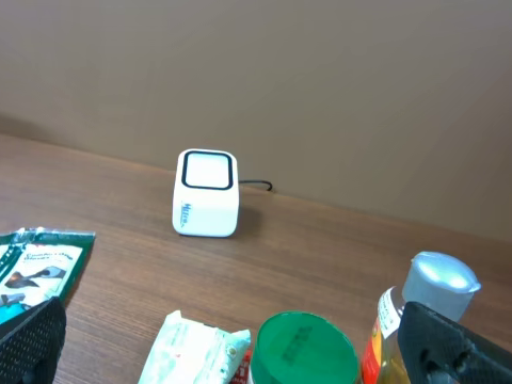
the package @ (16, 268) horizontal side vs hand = left
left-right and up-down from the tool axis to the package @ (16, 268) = left: 22.6 cm, down: 15.0 cm
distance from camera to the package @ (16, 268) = 35.6 cm
